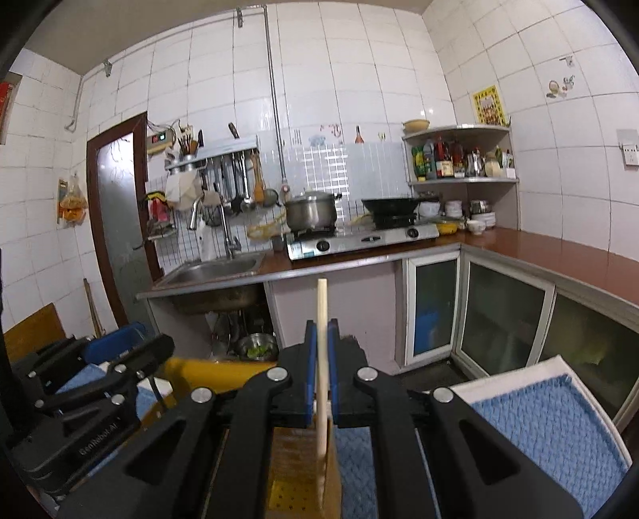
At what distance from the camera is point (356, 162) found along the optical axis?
57.07 inches

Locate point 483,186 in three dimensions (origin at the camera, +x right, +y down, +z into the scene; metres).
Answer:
(1.131, -0.522, 1.363)

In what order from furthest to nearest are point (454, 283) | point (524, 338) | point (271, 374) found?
point (454, 283) → point (524, 338) → point (271, 374)

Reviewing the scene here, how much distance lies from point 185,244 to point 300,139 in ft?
3.221

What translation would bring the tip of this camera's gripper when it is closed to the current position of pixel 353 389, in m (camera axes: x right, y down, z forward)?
(0.010, 0.006, -0.055)

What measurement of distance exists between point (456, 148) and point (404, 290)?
1.036m

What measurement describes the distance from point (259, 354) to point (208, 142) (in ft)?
4.187

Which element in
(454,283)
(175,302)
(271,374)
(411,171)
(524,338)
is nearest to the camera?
(271,374)

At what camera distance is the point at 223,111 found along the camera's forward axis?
1.257 metres

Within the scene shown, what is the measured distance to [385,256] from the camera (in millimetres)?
977

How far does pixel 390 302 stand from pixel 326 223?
1.563 ft

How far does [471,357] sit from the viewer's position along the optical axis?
1024 millimetres

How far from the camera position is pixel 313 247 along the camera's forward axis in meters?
1.009

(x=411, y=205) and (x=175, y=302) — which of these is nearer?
(x=175, y=302)

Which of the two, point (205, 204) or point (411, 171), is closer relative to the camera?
point (205, 204)

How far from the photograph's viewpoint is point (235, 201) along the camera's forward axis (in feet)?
4.185

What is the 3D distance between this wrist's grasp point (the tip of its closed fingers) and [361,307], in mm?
996

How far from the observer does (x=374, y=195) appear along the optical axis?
1.514 metres

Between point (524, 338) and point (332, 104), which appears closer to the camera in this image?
point (524, 338)

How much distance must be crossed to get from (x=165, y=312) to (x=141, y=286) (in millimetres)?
724

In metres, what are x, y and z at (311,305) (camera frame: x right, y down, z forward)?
(-0.036, 0.183, 1.040)

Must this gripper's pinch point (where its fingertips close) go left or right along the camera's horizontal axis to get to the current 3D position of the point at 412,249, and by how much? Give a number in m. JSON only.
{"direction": "right", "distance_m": 0.402}

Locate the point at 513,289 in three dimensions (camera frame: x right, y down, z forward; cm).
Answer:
(74.6, 10.5, 72.7)

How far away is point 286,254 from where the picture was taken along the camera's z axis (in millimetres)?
1236

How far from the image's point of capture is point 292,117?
1.328m

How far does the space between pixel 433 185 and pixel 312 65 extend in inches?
45.86

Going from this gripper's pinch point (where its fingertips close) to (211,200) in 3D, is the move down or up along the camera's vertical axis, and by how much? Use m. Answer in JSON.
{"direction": "up", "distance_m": 0.360}
